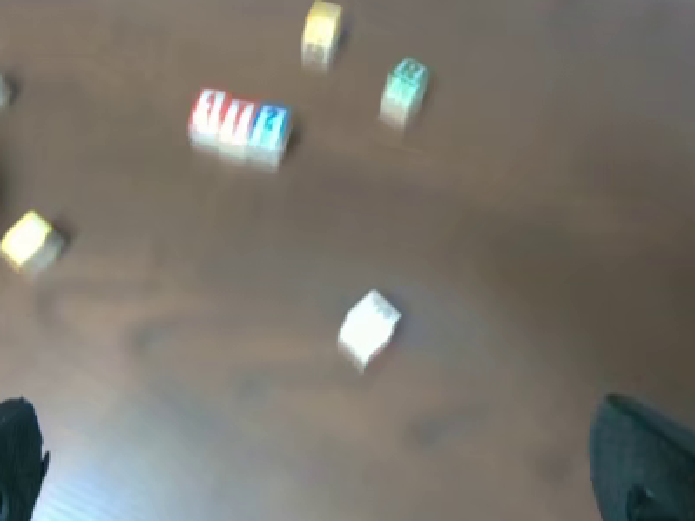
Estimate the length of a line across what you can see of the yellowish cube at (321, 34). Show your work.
True span: about 6.2 cm
Edges: (314, 68), (328, 5)
Apparent span = sqrt((328 - 314)^2 + (68 - 5)^2) = 65 px
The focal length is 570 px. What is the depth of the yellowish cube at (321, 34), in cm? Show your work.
Depth = focal length * true span / apparent span = 570 * 6.2 / 65 = 54.4 cm
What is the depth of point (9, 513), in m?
0.087
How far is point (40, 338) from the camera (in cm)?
46.9
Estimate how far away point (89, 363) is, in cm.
45.7
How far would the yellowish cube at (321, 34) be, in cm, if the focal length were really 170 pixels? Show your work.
Depth = focal length * true span / apparent span = 170 * 6.2 / 65 = 16.2 cm
